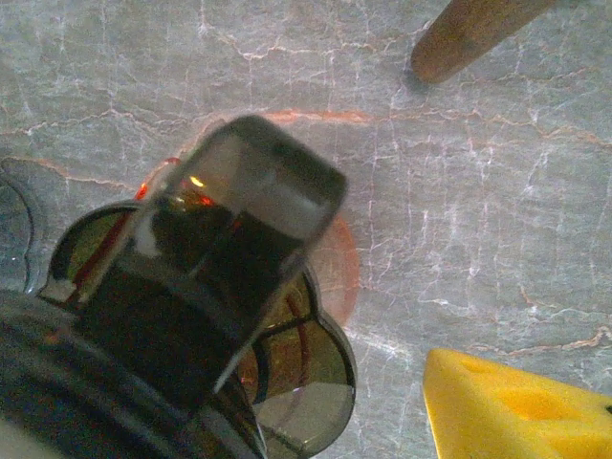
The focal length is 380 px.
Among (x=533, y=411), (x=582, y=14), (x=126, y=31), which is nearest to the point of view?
(x=533, y=411)

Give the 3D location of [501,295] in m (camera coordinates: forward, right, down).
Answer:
(0.183, 0.094, 0.034)

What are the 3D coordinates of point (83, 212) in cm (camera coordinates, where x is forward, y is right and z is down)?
(20.1, -12.3, -0.7)

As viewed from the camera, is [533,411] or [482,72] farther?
[482,72]

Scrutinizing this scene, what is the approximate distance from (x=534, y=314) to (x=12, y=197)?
28.0cm

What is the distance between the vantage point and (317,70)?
6.86 inches

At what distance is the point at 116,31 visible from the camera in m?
0.182

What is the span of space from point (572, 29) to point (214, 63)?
160 millimetres

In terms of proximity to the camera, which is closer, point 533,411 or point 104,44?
point 533,411

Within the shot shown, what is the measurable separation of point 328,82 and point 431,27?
55 millimetres

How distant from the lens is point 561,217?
173mm

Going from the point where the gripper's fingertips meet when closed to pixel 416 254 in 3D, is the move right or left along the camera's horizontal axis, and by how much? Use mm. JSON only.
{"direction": "right", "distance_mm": 52}

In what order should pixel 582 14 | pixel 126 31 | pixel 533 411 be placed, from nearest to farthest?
pixel 533 411
pixel 582 14
pixel 126 31

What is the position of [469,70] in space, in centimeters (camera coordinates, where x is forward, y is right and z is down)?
(16.7, 7.2, -7.0)

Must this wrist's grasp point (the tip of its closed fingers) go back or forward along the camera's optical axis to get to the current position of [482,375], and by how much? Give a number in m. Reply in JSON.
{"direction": "back", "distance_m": 0.018}

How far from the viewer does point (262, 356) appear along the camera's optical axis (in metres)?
0.105

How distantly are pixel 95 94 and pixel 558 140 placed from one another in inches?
8.85

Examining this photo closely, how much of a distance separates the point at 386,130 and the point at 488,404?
13.5cm

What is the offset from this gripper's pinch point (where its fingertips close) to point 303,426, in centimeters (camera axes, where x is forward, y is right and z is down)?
(1.7, -0.2, 2.4)

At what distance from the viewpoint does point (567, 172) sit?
169mm

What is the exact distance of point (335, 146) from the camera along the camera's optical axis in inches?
7.07

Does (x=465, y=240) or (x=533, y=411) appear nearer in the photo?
(x=533, y=411)

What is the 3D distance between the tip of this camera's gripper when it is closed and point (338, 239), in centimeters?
9.9

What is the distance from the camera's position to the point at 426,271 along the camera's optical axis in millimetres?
185

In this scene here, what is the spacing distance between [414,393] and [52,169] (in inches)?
8.95

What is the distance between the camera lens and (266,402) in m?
0.108

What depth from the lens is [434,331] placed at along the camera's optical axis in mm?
190
